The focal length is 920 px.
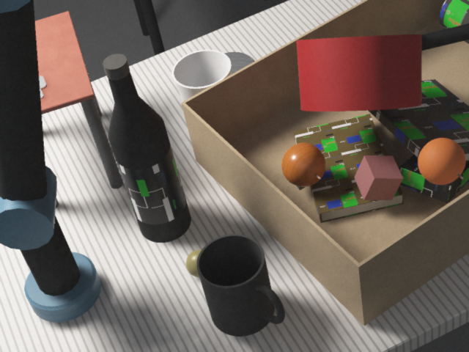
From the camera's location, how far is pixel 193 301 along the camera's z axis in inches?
48.57

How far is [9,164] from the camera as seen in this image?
105.8 centimetres

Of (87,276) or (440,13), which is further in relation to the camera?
(440,13)

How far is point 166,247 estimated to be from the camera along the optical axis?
130.8 centimetres

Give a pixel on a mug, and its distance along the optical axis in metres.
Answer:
(245,298), 1.130 metres

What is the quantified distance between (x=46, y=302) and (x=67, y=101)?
10.70 inches

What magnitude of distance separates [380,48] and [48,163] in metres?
0.58

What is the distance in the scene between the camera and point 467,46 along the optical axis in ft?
4.94

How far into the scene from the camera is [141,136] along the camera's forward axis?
1.18 m

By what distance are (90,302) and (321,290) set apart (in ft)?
1.02

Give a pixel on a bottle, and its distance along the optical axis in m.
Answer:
[145,158], 1.196 m

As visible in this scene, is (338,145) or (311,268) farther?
(338,145)

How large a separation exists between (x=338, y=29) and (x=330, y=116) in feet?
0.45

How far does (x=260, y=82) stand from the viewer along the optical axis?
4.597 ft

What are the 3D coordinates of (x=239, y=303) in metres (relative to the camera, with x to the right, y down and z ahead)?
(0.006, 0.156, 1.133)

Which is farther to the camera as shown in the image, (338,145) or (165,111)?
(165,111)

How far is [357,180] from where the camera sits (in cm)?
128.3

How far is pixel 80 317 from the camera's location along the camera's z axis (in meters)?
1.25

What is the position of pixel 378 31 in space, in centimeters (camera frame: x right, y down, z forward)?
(23.3, -23.4, 149.3)
